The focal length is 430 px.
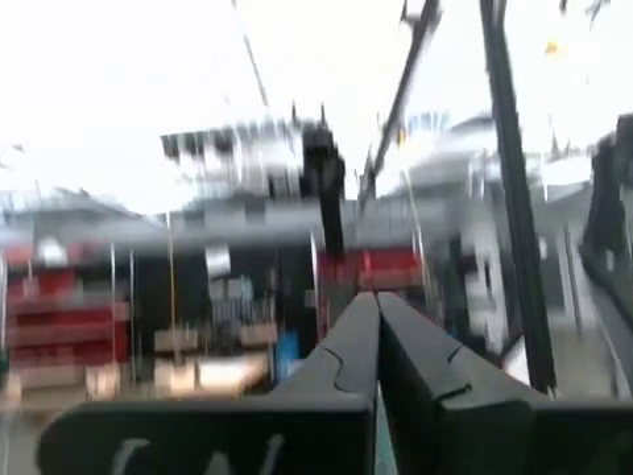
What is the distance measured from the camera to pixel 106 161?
4752mm

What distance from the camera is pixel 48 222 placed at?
17.767 feet

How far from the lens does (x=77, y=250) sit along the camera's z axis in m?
5.408

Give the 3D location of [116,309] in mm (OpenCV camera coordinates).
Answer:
(-2409, 870, 5271)

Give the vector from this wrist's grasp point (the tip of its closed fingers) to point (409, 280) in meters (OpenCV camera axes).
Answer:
(1.009, 0.450, 4.535)

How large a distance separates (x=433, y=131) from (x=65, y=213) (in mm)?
4527

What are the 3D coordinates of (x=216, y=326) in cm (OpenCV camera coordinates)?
(-116.9, 105.2, 510.2)

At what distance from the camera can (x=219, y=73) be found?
11.361 ft

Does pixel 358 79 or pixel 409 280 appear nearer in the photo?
pixel 358 79

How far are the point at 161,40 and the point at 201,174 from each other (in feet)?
6.717

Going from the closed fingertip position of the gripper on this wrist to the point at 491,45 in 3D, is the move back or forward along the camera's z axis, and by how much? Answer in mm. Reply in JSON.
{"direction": "forward", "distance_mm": 785}

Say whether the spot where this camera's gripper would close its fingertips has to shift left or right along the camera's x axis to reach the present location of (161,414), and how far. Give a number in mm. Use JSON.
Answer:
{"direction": "left", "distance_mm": 29}

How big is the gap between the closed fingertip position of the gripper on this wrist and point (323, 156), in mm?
679

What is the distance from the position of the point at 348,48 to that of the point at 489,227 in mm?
2448

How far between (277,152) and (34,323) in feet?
11.823

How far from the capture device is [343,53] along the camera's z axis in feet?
9.885

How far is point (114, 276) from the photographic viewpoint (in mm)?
5355

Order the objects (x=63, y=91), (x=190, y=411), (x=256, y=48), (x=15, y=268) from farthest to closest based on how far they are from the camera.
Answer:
(x=15, y=268), (x=63, y=91), (x=256, y=48), (x=190, y=411)

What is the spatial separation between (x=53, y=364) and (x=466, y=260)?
4.894 meters

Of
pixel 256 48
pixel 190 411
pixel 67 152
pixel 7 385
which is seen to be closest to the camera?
pixel 190 411

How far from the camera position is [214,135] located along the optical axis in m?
4.312

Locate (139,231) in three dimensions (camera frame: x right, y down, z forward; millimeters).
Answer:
(-2210, -74, 5454)

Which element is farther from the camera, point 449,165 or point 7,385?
point 449,165

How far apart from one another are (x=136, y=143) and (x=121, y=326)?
2240mm

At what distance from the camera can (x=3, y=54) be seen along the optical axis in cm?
320.1

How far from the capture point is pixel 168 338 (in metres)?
5.095

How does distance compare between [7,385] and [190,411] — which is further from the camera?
[7,385]
